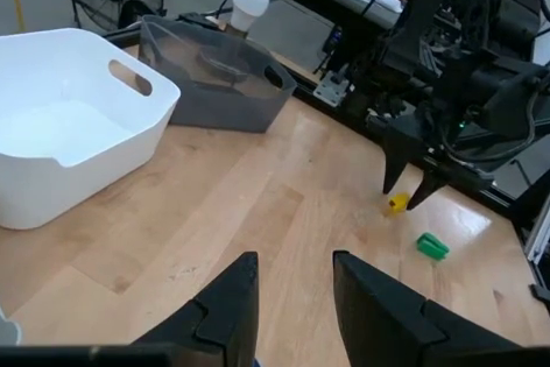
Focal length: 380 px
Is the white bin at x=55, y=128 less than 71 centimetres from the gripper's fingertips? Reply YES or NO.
YES
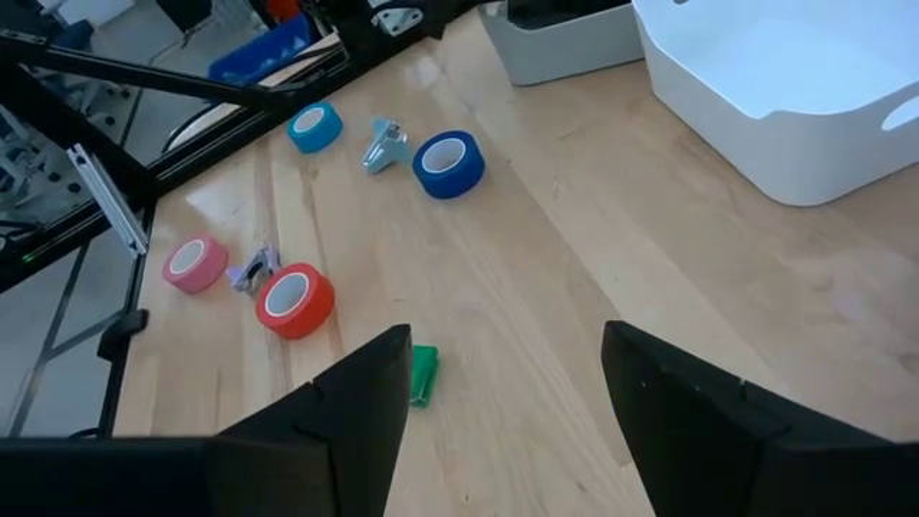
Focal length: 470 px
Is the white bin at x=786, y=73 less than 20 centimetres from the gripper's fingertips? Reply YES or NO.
NO
